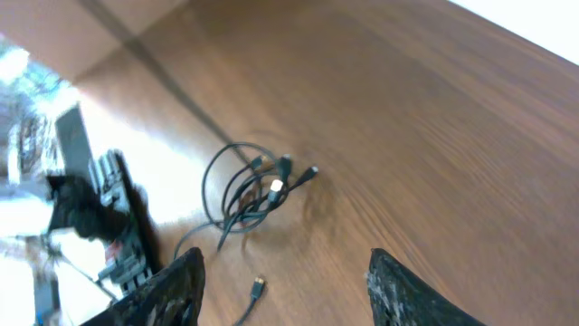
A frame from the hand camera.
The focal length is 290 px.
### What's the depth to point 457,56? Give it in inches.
20.5 in, roughly.

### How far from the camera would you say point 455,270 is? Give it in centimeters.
38.3 cm.

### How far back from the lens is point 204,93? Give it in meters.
About 0.664 m from the camera.

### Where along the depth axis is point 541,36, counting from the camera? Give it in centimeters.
It's 47.7 cm away.

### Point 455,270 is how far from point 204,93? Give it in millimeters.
Approximately 578 mm.

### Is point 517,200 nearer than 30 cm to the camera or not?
No

